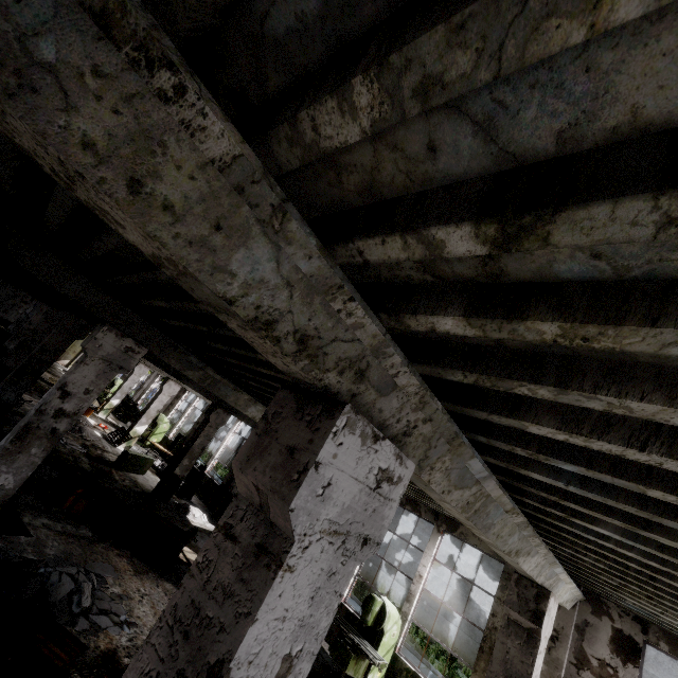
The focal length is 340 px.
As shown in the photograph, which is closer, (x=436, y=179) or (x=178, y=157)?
(x=178, y=157)

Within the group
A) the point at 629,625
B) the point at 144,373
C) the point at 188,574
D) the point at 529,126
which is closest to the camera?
the point at 529,126

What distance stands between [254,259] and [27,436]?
646 centimetres

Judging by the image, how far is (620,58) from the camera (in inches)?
30.5

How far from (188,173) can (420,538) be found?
22.2 m

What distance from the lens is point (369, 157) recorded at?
1.33 meters

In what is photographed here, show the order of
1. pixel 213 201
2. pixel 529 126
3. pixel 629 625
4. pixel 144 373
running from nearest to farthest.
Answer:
pixel 529 126
pixel 213 201
pixel 629 625
pixel 144 373

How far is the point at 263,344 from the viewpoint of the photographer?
5.18 ft

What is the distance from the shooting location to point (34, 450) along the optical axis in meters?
5.47

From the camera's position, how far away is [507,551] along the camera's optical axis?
397cm

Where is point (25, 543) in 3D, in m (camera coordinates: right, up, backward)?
(-5.74, -3.76, -6.21)

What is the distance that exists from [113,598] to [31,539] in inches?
77.0

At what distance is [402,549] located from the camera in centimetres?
1936

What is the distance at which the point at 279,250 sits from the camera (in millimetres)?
1343

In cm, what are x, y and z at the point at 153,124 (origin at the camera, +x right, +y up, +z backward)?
(-56, 64, -102)

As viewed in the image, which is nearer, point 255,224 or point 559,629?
point 255,224

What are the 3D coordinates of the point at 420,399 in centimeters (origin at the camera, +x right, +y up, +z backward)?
(50, -37, -209)

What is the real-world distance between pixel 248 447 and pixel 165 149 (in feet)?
4.71

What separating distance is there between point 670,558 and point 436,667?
47.4 feet

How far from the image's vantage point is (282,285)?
141 cm

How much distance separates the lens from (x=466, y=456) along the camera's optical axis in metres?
2.61

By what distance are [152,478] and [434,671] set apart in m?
13.6

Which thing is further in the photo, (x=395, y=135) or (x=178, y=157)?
(x=395, y=135)
